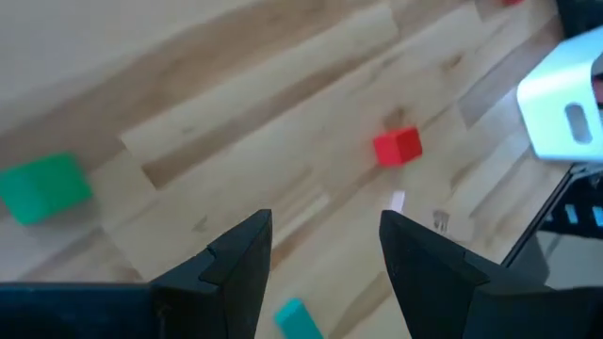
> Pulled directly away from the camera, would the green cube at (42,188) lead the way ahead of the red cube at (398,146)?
No
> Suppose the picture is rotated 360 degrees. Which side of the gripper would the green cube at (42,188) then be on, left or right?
Left
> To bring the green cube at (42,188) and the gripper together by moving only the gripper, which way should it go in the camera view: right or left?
Left
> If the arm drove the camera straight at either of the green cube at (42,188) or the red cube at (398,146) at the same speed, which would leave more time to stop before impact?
The red cube
